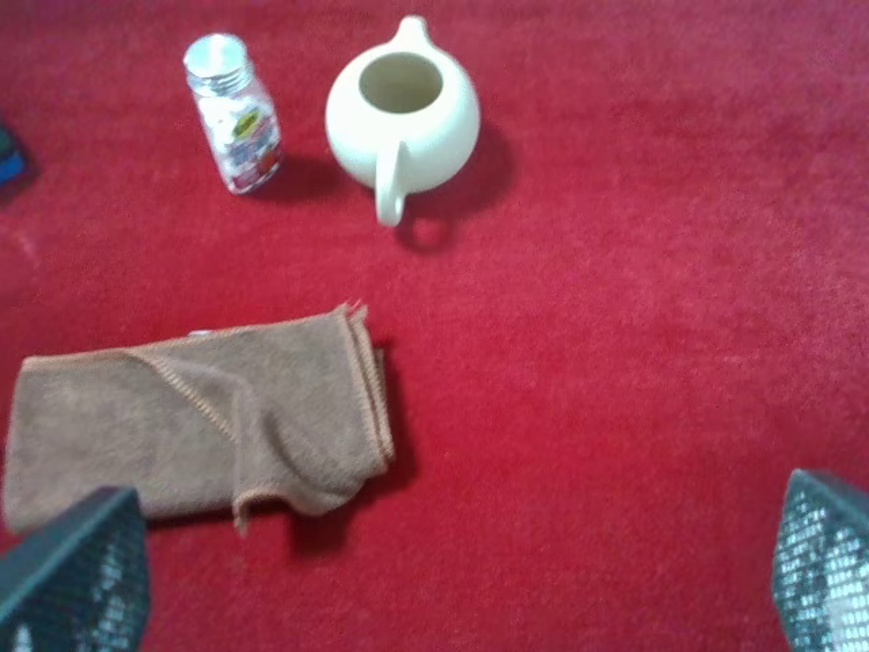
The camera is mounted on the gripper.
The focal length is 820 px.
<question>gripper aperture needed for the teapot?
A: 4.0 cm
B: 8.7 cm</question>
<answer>B: 8.7 cm</answer>
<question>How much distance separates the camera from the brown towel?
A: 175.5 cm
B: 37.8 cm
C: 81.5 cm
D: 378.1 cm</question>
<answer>B: 37.8 cm</answer>
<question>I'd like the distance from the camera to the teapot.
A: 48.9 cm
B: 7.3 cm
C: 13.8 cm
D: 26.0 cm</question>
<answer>A: 48.9 cm</answer>
